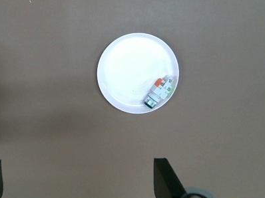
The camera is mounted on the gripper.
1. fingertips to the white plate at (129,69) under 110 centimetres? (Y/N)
Y.
